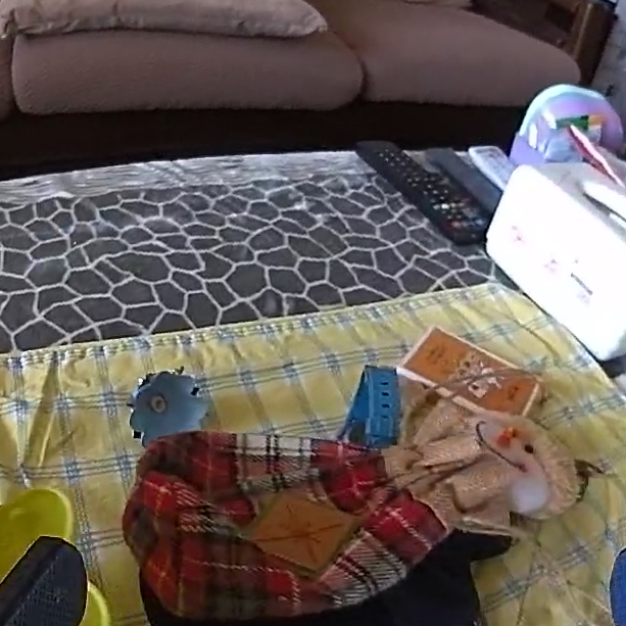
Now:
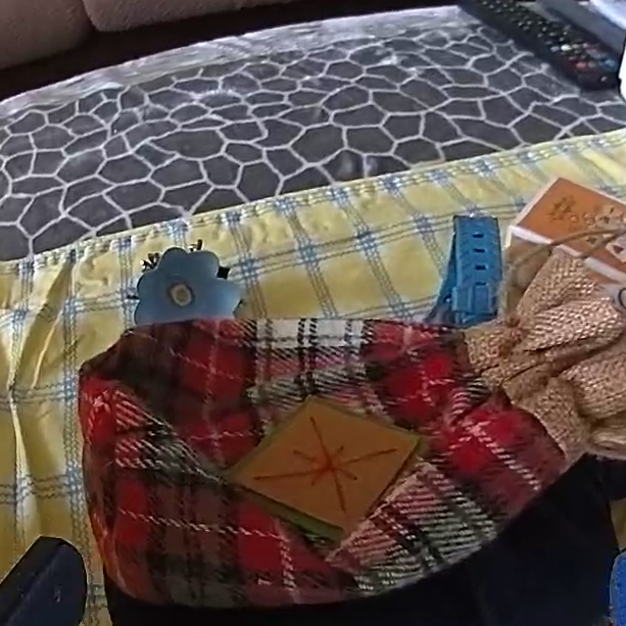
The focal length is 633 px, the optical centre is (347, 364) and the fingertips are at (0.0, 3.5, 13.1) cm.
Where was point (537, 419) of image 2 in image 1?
[429, 507]
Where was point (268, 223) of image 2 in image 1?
[213, 349]
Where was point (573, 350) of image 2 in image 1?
[450, 467]
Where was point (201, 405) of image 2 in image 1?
[204, 491]
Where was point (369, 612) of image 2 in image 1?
[332, 620]
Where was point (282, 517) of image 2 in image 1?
[284, 562]
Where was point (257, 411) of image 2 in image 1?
[248, 497]
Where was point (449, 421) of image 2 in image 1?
[373, 507]
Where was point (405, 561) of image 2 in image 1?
[358, 587]
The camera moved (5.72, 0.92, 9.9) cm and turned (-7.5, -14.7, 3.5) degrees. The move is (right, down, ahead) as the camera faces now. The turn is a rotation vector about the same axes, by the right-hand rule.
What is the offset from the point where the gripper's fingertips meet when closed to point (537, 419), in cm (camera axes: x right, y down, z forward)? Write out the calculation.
Match in image 1: (429, 507)
Lens distortion: small
Corrected for the turn = (429, 507) rotated by (7.5, 14.7, -3.5) degrees = (607, 418)
Disparity in x = 607 − 537 = 70 px
Pixels from centre = 607 − 347 = 260 px
Depth = (focal length × move right − pixels from centre × move ahead) ÷ disparity = (633 × 5.72 − 260 × 9.9) ÷ 70 = (3620.76 − 2574) ÷ 70 = 1046.76 ÷ 70 = 15.0 cm
Right of the camera = (x − centre x) × depth ÷ focal length = (537 − 347) × 15.0 ÷ 633 = 4.5 cm
Down from the camera = (y − centre y) × depth ÷ focal length = (419 − 364) × 15.0 ÷ 633 = 1.3 cm
Offset = (right, down, depth) − fingertips = (4.5, 1.3, 15.0) − (0.0, 3.5, 13.1) = (4.5, -2.2, 1.9) cm
If I closed now, would that point be between the fingertips? no
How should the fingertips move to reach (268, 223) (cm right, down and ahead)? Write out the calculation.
Match in image 1: (213, 349)
Lens distortion: small
Corrected for the turn = (213, 349) rotated by (7.5, 14.7, -3.5) degrees = (374, 269)
Disparity in x = 374 − 268 = 106 px
Pixels from centre = 374 − 347 = 27 px
Depth = (focal length × move right − pixels from centre × move ahead) ÷ disparity = (633 × 5.72 − 27 × 9.9) ÷ 106 = (3620.76 − 267.3) ÷ 106 = 3353.46 ÷ 106 = 31.6 cm
Right of the camera ≈ -4.1 cm
Down from the camera ≈ -7.2 cm
Offset = (right, down, depth) − fingertips = (-4.1, -7.2, 31.6) − (0.0, 3.5, 13.1) = (-4.1, -10.7, 18.5) cm
If I closed now, would that point be between the fingertips? no
